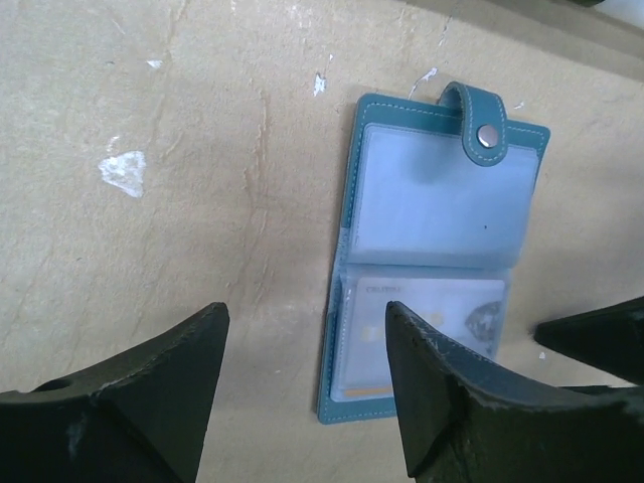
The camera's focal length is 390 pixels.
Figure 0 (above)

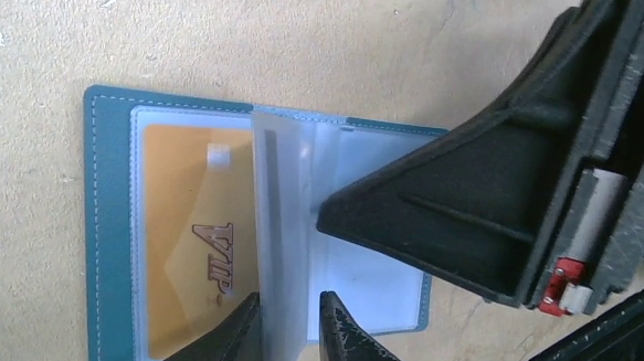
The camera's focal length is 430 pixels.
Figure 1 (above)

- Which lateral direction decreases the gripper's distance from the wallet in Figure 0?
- Right.
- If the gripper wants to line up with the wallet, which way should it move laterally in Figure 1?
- Left.
